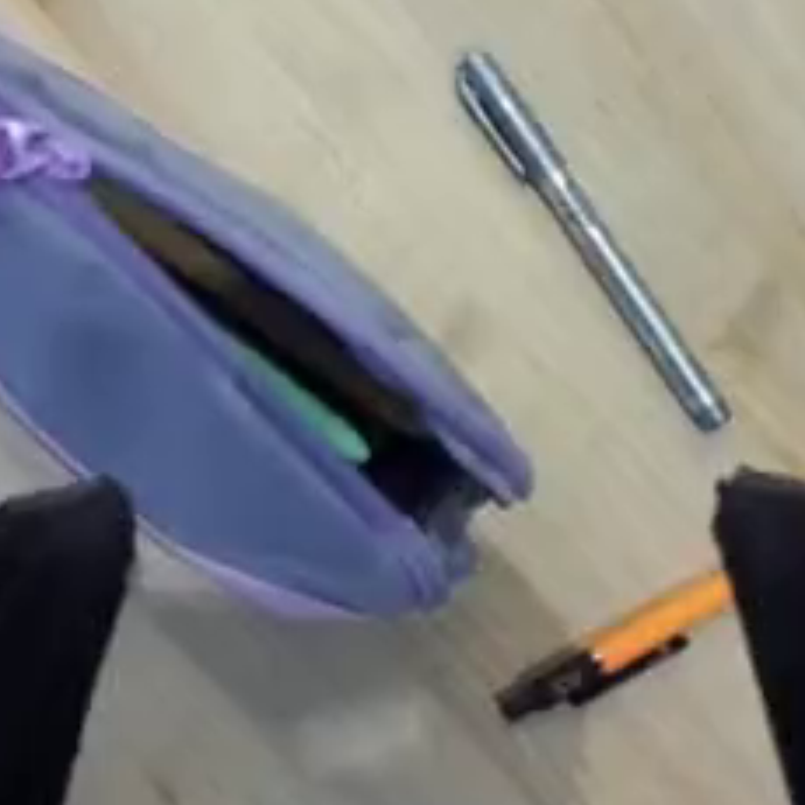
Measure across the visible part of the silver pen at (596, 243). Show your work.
Actual span ≈ 14.2 cm
Edges: (462, 58), (724, 420)
Apparent span = √((724 − 462)² + (420 − 58)²) = 447 px
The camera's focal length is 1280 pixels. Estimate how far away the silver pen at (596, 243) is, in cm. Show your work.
Depth = focal length × actual span / apparent span = 1280 × 14.2 / 447 = 40.7 cm
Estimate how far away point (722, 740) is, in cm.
40.8
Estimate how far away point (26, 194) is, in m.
0.27
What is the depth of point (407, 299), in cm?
39.4
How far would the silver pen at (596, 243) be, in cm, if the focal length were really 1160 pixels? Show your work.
Depth = focal length × actual span / apparent span = 1160 × 14.2 / 447 = 36.9 cm
